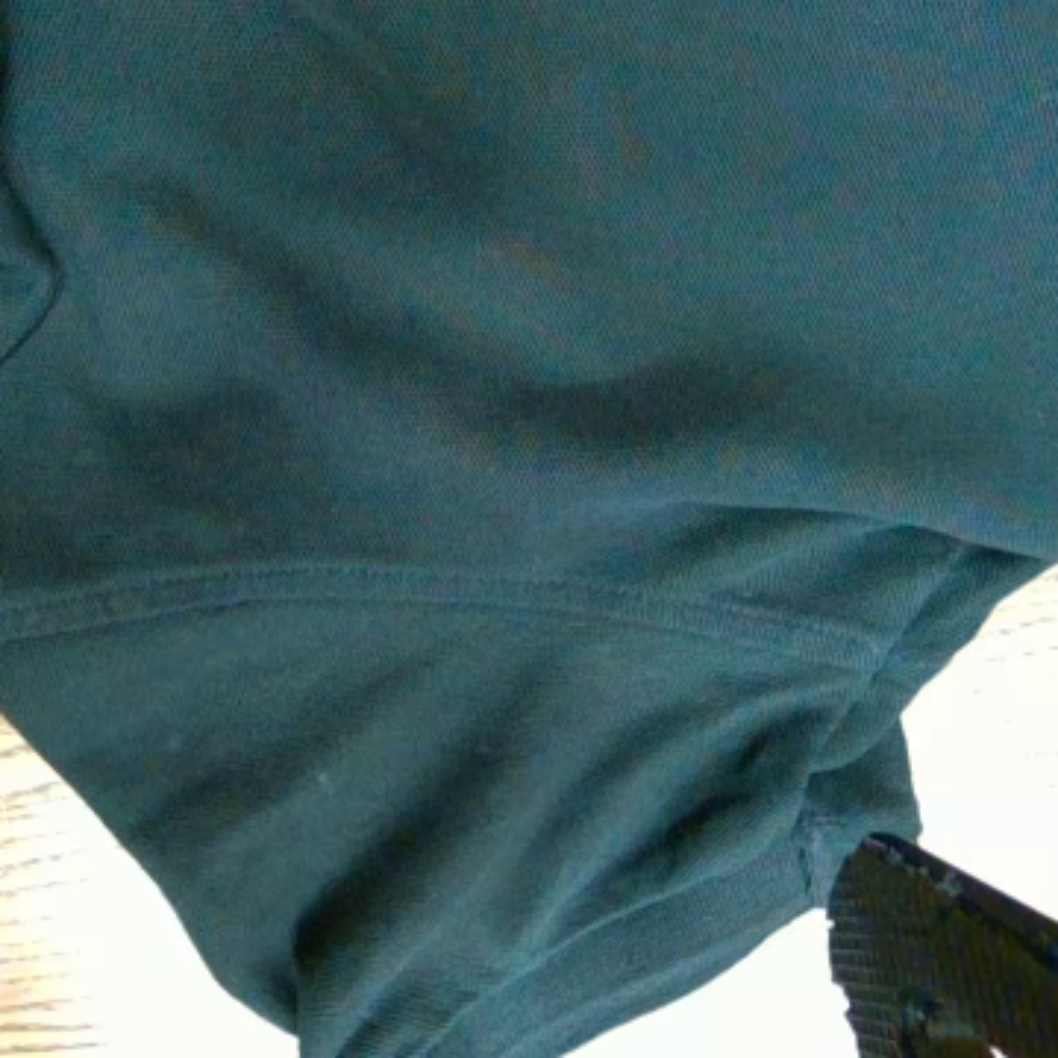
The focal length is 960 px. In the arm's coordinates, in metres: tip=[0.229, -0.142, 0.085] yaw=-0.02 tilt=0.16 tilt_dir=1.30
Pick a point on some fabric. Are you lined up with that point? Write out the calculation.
Fabric: at (492, 380)
Going straight down, the gripper lands at: (366, 565)
Error right in the picture ≈ 0.022 m
Error up in the picture ≈ 0.035 m
Picture right, in the arm's axes = (cos(yaw), sin(yaw)) = (cos(-0.02), sin(-0.02)) = (1.000, -0.020)
Picture up, in the arm's axes = (-sin(yaw), cos(yaw)) = (0.020, 1.000)
Move = error right * picture right + error up * picture up = 0.022 * (1.000, -0.020) + 0.035 * (0.020, 1.000) = (0.023, 0.035) m
Goal = tip + move = (0.229, -0.142) + (0.023, 0.035) = (0.252, -0.107) m
Length of the move = sqrt(0.023^2 + 0.035^2) = 0.042 m
Lined up (within 0.02 m)? 0.042 >= 0.02, so no
